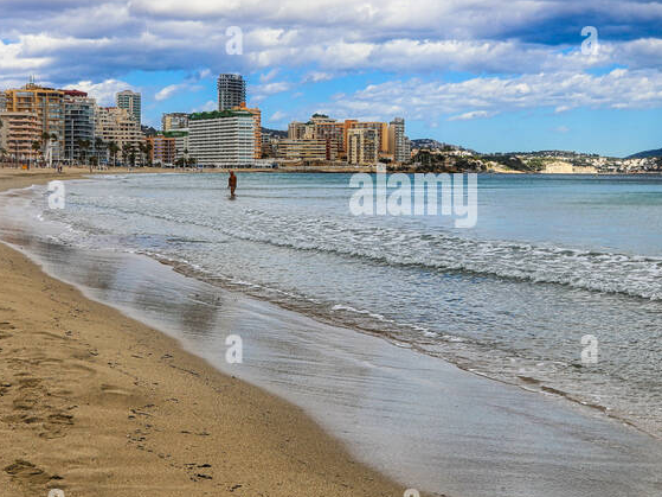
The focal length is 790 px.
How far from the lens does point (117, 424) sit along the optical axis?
725cm

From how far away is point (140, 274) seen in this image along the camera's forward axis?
2019 cm

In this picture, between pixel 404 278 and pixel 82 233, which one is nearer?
pixel 404 278

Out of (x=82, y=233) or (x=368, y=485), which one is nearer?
(x=368, y=485)

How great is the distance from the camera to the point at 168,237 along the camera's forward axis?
31820 mm

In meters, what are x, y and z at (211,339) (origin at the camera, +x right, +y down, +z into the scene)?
(-1.77, 1.39, 12.31)

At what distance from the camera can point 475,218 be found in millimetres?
44753

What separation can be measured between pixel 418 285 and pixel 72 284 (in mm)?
7657

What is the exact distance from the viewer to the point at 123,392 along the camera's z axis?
835cm

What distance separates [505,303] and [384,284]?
12.5 ft

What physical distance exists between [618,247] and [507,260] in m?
6.36

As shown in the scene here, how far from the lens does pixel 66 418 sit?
7265mm

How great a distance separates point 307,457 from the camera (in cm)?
685

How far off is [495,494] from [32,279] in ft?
44.3

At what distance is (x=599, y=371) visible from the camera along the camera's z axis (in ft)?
33.8

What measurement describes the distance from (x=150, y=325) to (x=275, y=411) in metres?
5.44

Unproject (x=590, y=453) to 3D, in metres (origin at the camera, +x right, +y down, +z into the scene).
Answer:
(2.38, 1.88, 7.06)

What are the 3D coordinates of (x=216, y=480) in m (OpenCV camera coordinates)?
(-0.83, 1.72, 5.99)

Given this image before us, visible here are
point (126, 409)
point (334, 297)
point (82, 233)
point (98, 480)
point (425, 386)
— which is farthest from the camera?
point (82, 233)

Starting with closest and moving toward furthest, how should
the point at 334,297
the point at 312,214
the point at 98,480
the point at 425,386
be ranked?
the point at 98,480 < the point at 425,386 < the point at 334,297 < the point at 312,214

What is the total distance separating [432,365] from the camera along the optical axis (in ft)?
35.5

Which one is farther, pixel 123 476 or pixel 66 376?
pixel 66 376

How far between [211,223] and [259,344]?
2846 centimetres
